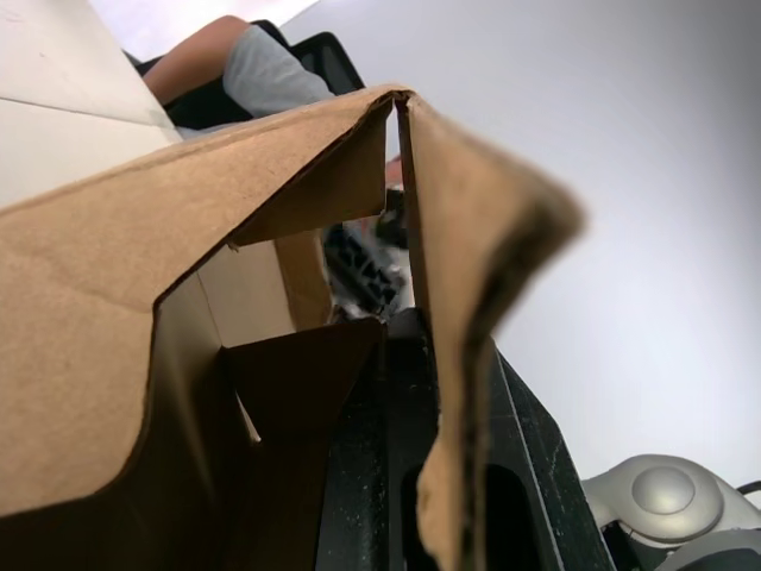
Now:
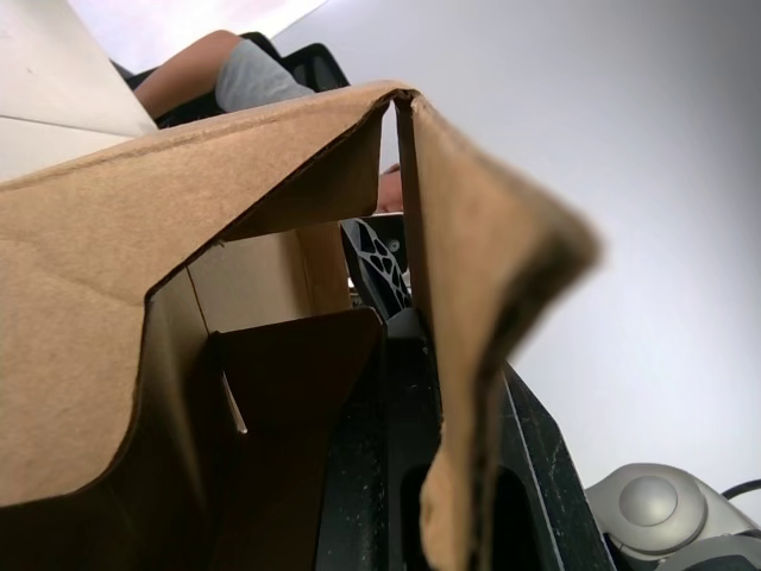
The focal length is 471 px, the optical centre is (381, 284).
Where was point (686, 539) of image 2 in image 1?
[702, 529]
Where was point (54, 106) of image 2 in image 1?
[65, 92]
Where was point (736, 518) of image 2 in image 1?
[752, 513]
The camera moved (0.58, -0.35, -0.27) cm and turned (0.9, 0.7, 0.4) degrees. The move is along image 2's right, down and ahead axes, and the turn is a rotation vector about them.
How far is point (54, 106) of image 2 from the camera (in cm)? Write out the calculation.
Match in image 1: (65, 92)
Lens distortion: small
Without the rotation = (65, 92) rotated by (-0.9, -0.7, -0.4) degrees = (57, 101)
Parallax in y = 101 - 106 = -5 px, too small to triangulate
Depth by eye: about 40.5 cm
